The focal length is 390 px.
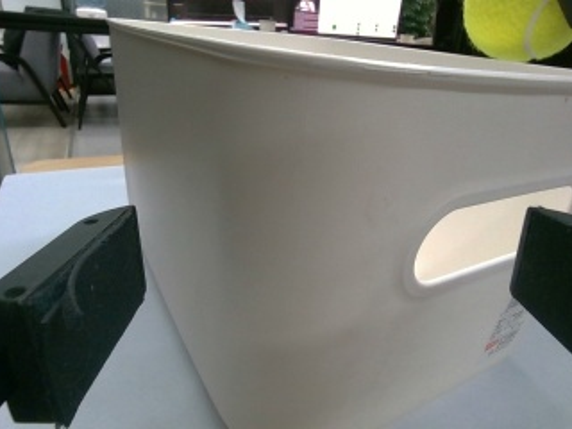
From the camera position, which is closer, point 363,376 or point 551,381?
point 363,376

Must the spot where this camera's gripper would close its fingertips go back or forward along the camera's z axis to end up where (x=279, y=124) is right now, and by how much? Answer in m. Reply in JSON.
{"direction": "back", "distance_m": 0.025}

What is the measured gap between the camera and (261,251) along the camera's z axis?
4.08 inches

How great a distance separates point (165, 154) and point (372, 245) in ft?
0.305

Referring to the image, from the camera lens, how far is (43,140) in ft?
8.012

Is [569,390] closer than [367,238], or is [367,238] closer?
[367,238]

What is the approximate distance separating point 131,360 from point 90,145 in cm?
254.3

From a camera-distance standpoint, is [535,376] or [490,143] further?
[535,376]

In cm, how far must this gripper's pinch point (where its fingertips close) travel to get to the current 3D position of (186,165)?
4.8

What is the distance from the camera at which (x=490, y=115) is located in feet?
0.343

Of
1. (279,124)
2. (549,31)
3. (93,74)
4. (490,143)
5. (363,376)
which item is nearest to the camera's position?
(279,124)

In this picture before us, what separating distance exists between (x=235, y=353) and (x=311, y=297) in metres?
0.037

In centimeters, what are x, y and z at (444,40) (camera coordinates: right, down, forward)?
(54.0, -59.5, 131.8)

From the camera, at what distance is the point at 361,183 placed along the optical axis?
0.095 metres

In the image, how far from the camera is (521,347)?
23.4cm

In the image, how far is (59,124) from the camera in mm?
2765

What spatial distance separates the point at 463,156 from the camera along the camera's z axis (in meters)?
0.107

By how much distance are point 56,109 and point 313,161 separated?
3.363m

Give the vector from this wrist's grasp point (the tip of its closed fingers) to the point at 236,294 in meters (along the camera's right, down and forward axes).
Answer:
(-0.024, 0.016, 0.002)

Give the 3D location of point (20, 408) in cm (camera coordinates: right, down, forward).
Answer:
(-4.3, 3.2, 6.3)

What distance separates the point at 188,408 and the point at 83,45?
3.577m

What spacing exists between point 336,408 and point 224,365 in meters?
0.043

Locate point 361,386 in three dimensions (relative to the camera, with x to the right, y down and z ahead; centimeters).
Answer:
(2.7, 6.2, 13.9)

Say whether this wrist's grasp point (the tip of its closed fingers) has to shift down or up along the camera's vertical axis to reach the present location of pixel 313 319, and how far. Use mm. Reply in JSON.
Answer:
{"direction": "down", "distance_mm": 22}

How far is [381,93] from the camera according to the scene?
8.6 cm

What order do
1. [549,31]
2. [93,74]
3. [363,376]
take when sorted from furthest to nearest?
[93,74], [549,31], [363,376]

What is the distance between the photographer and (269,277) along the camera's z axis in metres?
0.106
